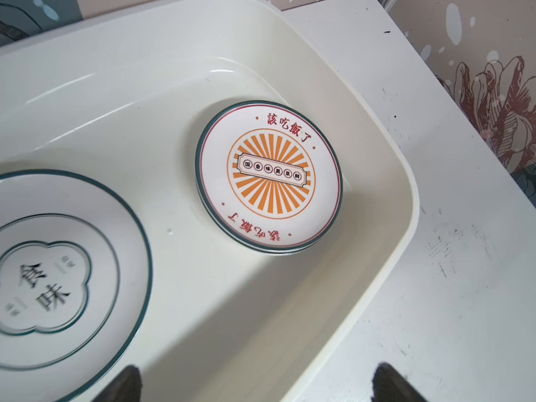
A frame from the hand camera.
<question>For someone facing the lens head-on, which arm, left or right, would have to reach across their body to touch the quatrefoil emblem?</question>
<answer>left</answer>
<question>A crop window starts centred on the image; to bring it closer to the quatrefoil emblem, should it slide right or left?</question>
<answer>left</answer>
